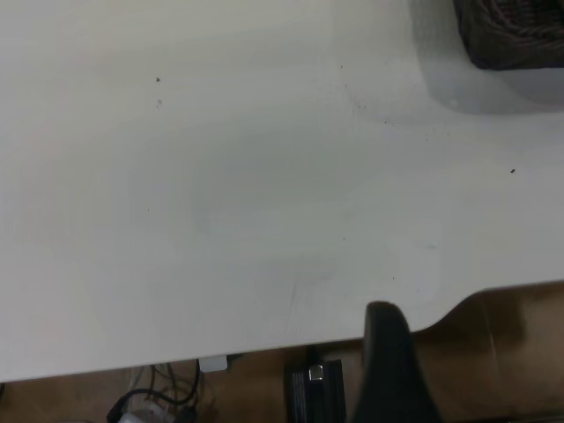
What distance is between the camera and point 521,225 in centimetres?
41.3

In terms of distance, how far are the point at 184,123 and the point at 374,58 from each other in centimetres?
16.6

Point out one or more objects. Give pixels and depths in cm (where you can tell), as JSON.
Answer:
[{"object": "basket", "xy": [515, 34], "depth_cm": 34.7}, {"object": "rounded notch", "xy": [458, 308]}, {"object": "black box", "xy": [312, 388], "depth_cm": 103.8}]

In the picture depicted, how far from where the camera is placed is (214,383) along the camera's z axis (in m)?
1.104

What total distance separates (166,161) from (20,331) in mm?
166

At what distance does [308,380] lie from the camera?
1.044m

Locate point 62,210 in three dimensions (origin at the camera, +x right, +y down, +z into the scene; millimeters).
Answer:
(-176, -6, 425)

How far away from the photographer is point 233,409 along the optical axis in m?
1.093

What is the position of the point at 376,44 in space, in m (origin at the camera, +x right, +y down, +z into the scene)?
(0.074, -0.146, 0.456)

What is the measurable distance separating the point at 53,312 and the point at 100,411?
82.6 centimetres

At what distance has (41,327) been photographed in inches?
15.82

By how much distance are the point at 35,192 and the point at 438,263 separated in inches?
12.47

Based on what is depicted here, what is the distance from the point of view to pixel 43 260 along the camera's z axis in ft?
1.361

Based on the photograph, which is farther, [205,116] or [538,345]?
[538,345]

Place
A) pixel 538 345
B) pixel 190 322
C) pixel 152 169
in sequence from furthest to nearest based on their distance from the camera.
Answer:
pixel 538 345 > pixel 152 169 > pixel 190 322

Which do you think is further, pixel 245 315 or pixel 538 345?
pixel 538 345

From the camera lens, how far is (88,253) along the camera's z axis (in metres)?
0.415

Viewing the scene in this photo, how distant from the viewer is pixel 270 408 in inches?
42.93
